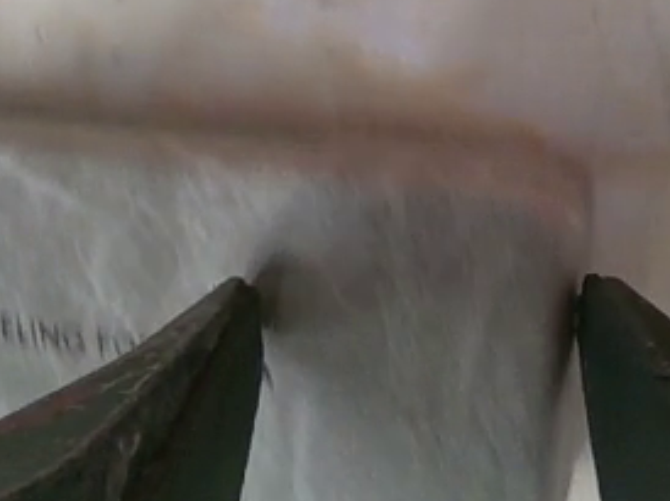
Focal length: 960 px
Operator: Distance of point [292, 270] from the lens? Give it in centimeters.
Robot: 15 cm.
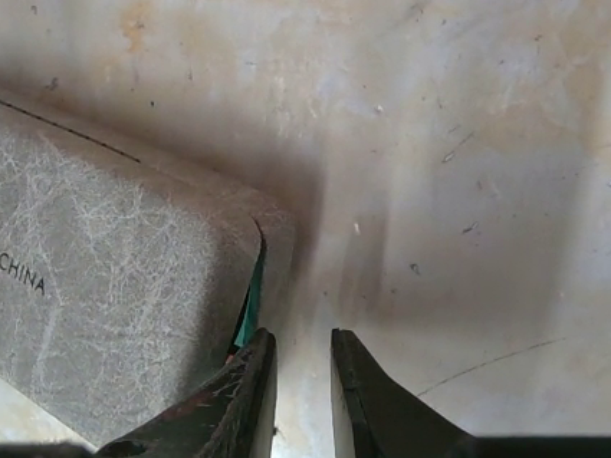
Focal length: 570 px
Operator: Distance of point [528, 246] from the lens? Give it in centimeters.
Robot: 13 cm.
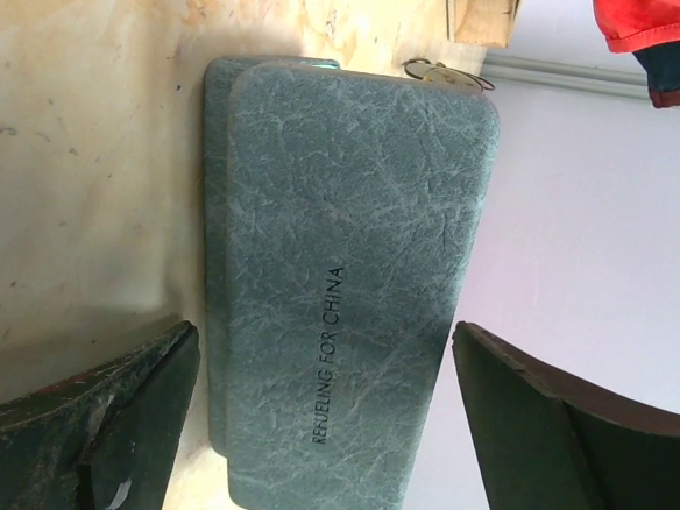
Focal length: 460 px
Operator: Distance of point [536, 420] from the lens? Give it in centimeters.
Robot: 9 cm.
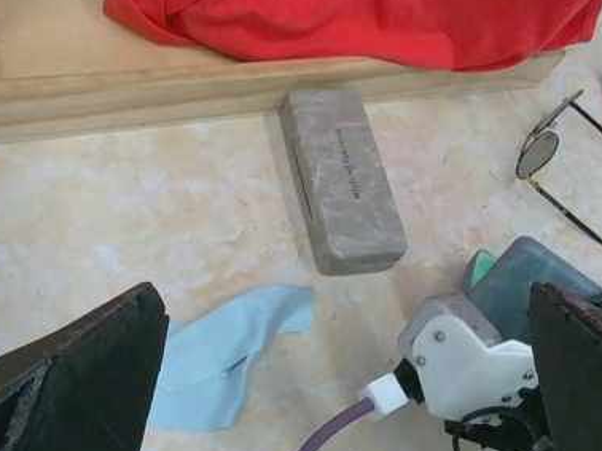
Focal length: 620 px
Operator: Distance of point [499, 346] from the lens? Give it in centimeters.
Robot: 30 cm.
